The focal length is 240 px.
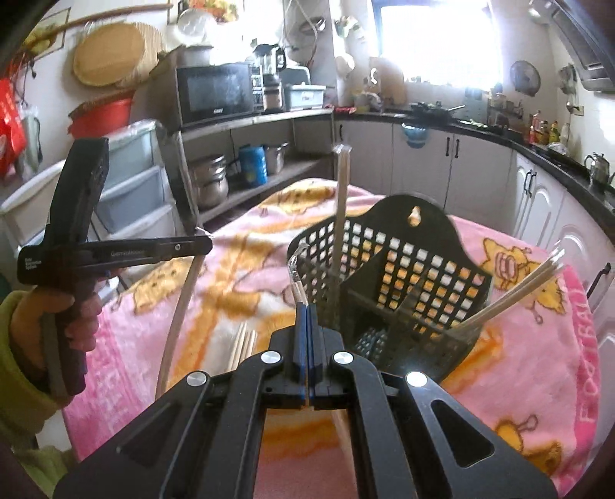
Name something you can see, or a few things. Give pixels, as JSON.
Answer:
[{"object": "clear wrapper", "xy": [296, 280]}]

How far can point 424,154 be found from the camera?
4.213 feet

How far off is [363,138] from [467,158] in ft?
2.387

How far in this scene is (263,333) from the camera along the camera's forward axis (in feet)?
0.888

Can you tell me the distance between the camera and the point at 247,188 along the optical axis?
1.128m

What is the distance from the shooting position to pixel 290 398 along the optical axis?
6.6cm

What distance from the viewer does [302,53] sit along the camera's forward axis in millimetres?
1417

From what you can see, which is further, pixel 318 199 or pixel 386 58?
pixel 386 58

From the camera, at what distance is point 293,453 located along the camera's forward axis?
153mm

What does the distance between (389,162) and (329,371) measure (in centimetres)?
163.8

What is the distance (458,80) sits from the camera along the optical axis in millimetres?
1216

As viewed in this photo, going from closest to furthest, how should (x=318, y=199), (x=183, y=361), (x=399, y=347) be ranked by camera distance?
1. (x=399, y=347)
2. (x=183, y=361)
3. (x=318, y=199)

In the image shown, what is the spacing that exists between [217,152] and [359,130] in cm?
95.7

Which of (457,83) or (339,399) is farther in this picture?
(457,83)

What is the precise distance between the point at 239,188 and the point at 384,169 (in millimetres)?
997

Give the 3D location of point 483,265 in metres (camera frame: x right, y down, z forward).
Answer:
(0.311, 0.022, 0.326)

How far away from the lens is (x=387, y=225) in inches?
8.40

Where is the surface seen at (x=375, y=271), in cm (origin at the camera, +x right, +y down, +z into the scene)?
(6.8, 1.9, 22.3)
